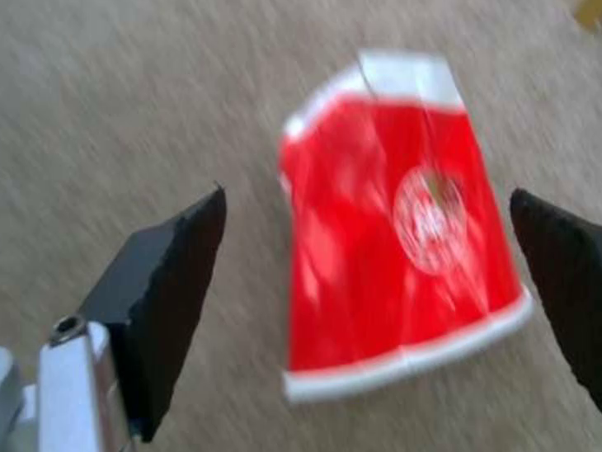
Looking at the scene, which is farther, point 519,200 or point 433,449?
point 433,449

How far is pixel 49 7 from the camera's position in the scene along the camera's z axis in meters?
0.238

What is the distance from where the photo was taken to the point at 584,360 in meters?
0.093

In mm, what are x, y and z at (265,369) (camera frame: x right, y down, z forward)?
(-16, 48, 182)

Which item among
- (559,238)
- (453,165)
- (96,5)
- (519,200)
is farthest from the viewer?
(96,5)

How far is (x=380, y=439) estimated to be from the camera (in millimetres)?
179

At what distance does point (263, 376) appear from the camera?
0.592 ft

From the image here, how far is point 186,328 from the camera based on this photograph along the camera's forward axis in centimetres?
10.7

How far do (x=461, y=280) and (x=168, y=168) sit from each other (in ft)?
0.495

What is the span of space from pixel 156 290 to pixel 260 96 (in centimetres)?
17.0

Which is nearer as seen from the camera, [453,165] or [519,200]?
[519,200]

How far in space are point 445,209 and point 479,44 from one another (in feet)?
0.648

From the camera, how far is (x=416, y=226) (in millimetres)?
177

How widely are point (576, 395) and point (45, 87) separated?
12.21 inches

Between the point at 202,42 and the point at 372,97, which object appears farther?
the point at 202,42

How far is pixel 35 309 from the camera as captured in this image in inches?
6.82

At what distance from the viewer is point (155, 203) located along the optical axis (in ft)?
0.666

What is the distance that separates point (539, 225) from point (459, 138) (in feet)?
0.285

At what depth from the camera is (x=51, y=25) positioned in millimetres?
233

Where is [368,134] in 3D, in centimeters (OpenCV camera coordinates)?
(2.9, -3.0, 17.0)

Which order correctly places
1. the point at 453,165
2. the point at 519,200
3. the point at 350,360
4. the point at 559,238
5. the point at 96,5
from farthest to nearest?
the point at 96,5, the point at 453,165, the point at 350,360, the point at 519,200, the point at 559,238

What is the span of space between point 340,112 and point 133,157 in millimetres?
111

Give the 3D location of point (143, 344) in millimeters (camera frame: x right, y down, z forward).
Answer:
(-32, 18, 84)
